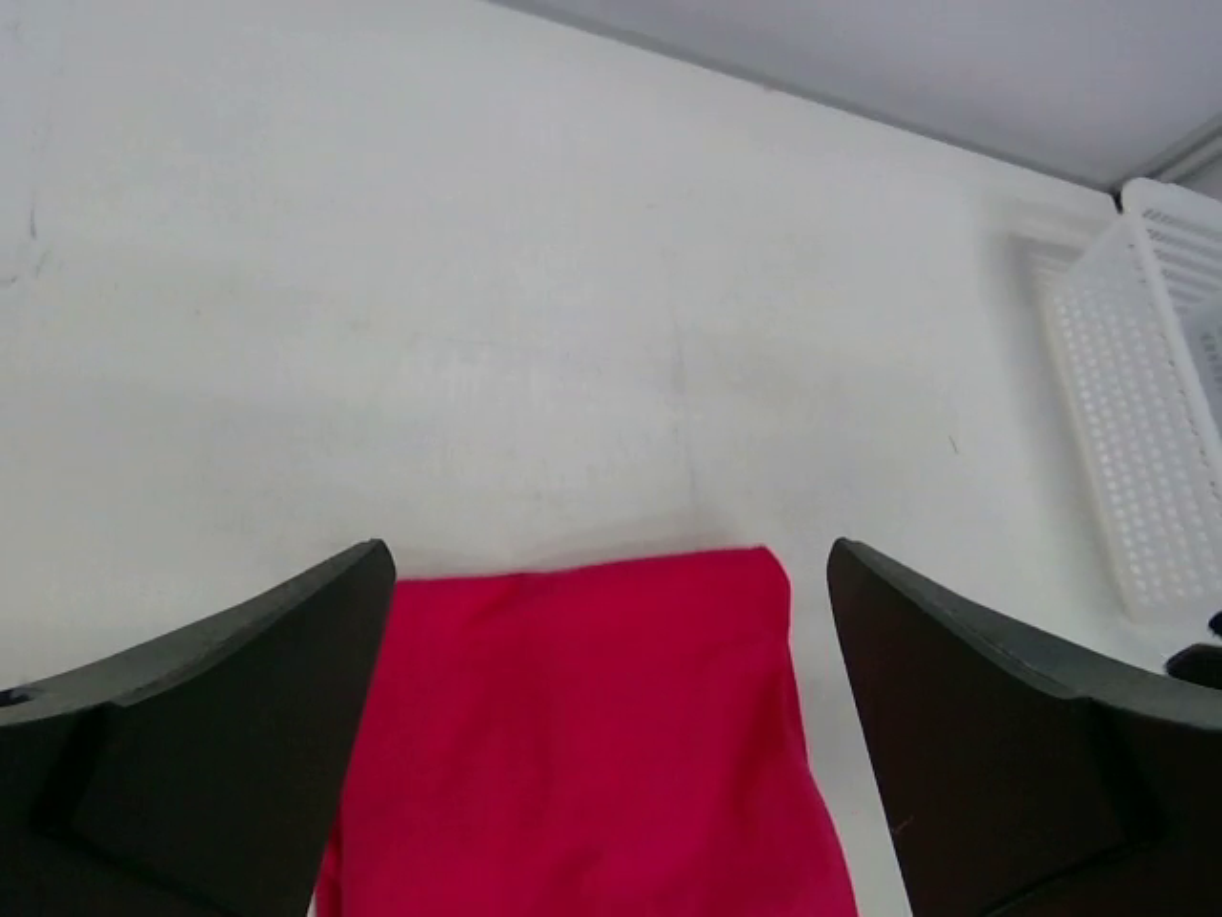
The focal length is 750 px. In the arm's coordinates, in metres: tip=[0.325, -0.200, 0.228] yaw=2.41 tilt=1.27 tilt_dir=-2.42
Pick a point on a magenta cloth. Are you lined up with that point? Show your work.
Magenta cloth: at (583, 746)
Going straight down, the gripper lands at: (449, 666)
Error right in the image ≈ 0.064 m
Error up in the image ≈ -0.032 m
Image right, in the arm's axes = (cos(yaw), sin(yaw)) = (cos(2.41), sin(2.41)) = (-0.744, 0.668)
Image up, in the arm's axes = (-sin(yaw), cos(yaw)) = (-0.668, -0.744)
Move = error right · image right + error up · image up = 0.064 · (-0.744, 0.668) + (-0.032) · (-0.668, -0.744) = (-0.026, 0.067) m
New position = tip + move = (0.325, -0.200) + (-0.026, 0.067) = (0.299, -0.133) m
Length of the move = √((-0.026)² + 0.067²) = 0.072 m
Lined up (within 0.02 m)? 0.072 ≥ 0.02, so no
